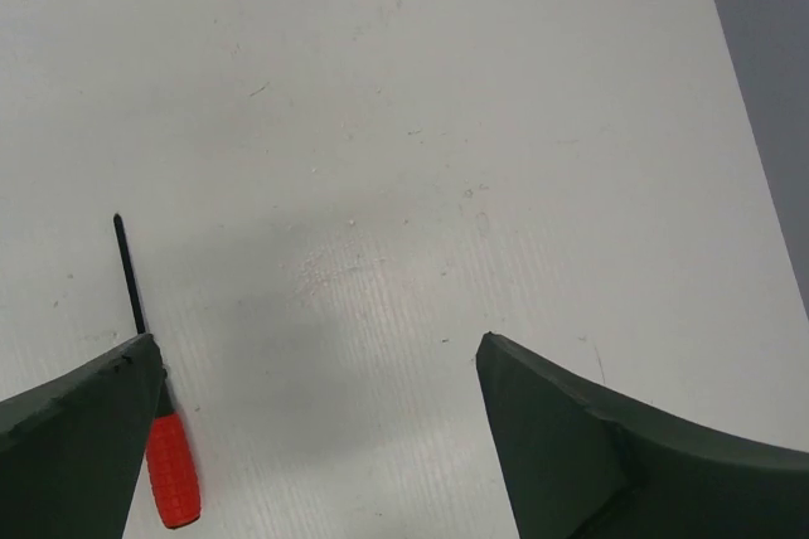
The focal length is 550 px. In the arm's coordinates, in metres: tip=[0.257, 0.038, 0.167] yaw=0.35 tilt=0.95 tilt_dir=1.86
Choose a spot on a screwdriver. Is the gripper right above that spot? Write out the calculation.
Screwdriver: pixel (170, 464)
Where the gripper would land: (302, 334)
Offset right in the image: about -0.068 m
Offset up in the image: about -0.067 m
Image right, in the arm's axes = (cos(yaw), sin(yaw)) = (cos(0.35), sin(0.35)) = (0.939, 0.343)
Image up, in the arm's axes = (-sin(yaw), cos(yaw)) = (-0.343, 0.939)
Move = offset right * image right + offset up * image up = -0.068 * (0.939, 0.343) + (-0.067) * (-0.343, 0.939) = (-0.041, -0.086) m
New position = tip + move = (0.257, 0.038) + (-0.041, -0.086) = (0.216, -0.048) m
Distance to move = sqrt((-0.041)^2 + (-0.086)^2) = 0.095 m
Lined up (within 0.02 m)? 0.095 >= 0.02, so no
